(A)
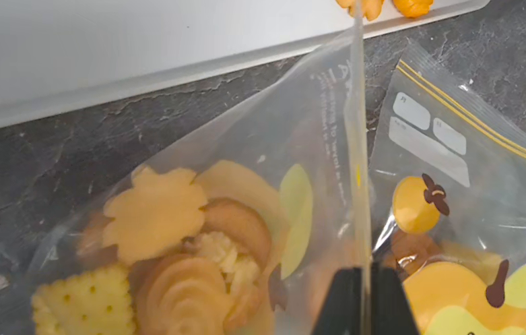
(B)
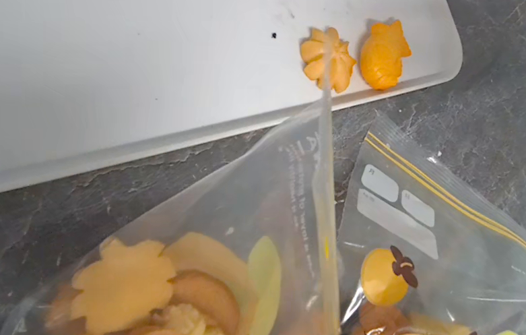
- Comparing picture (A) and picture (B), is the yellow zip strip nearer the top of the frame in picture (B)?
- no
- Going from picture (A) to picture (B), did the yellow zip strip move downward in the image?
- yes
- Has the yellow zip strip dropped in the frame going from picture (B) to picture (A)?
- no
